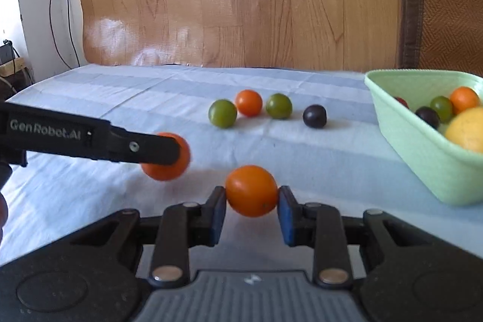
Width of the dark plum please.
Best guess: 0.024 m.
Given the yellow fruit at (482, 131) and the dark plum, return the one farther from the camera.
I think the dark plum.
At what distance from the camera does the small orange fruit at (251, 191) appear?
Around 0.134 m.
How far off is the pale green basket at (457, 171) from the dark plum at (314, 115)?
Roughly 0.150 m.
